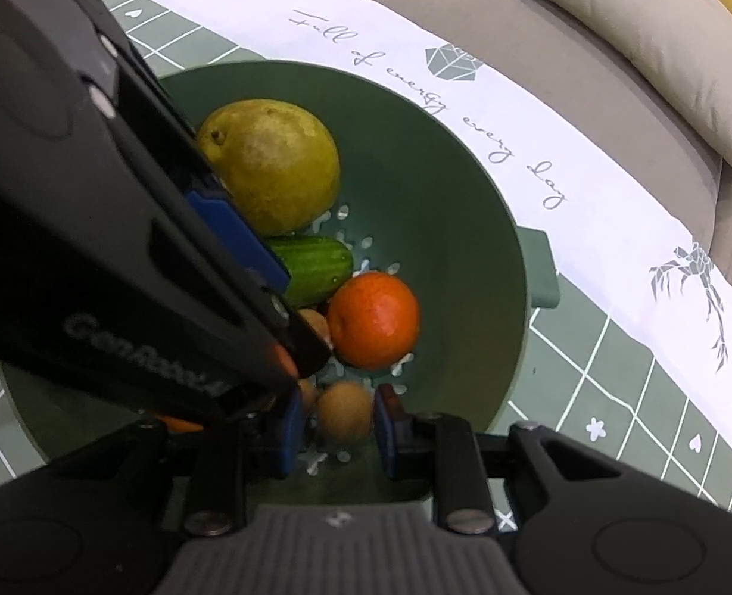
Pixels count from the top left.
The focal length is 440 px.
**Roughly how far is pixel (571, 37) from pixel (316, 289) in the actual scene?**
My estimate is 43.4 cm.

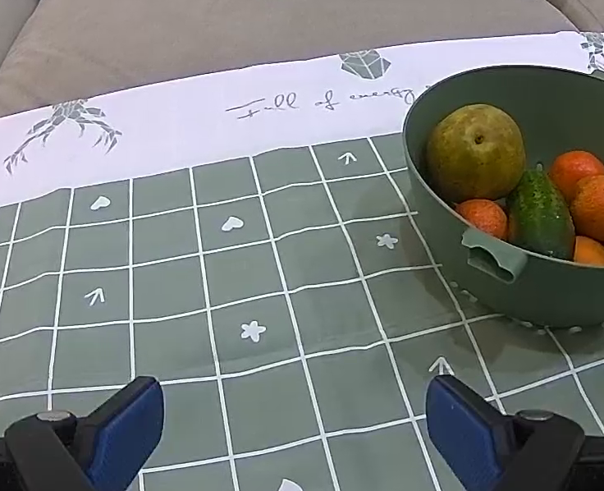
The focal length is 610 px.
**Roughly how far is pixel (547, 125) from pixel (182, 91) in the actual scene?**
My estimate is 32.9 cm.

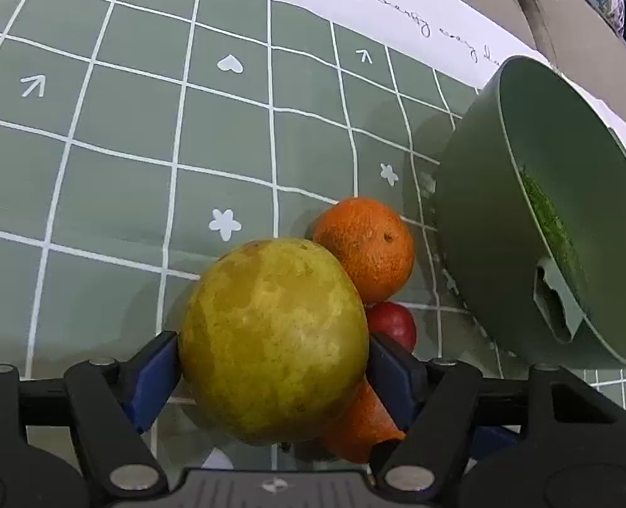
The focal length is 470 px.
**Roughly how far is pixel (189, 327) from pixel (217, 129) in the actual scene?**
My estimate is 11.5 cm.

